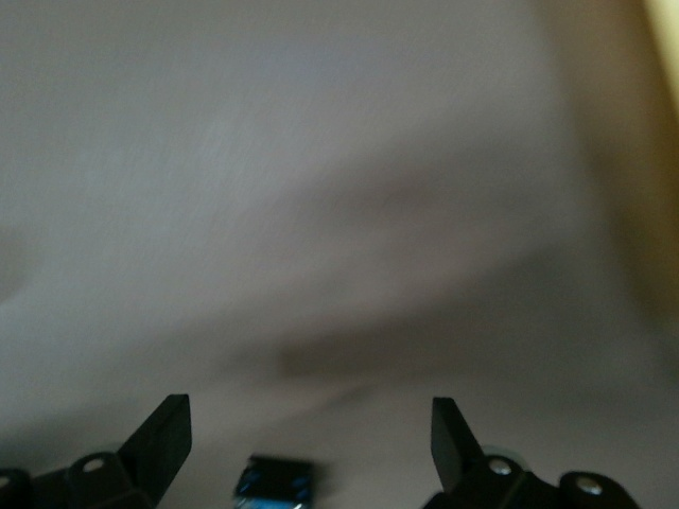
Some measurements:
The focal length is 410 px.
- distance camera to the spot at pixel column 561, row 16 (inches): 6
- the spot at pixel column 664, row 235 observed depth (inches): 7
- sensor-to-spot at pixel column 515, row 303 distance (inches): 7
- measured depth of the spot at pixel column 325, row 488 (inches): 8
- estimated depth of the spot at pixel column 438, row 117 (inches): 7
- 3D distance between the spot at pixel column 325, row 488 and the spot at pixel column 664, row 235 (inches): 8
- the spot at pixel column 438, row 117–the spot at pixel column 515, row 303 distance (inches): 3
